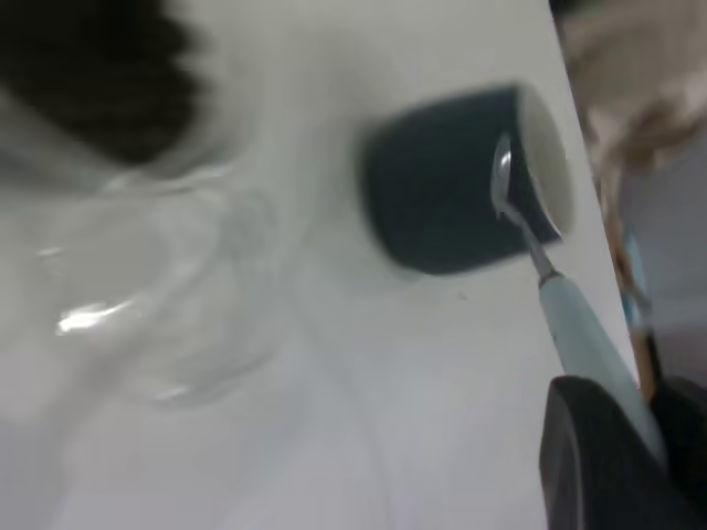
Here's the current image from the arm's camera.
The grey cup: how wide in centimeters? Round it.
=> Width-wise, the grey cup comes in at 11cm.
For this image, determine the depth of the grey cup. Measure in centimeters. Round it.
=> The depth of the grey cup is 33cm.
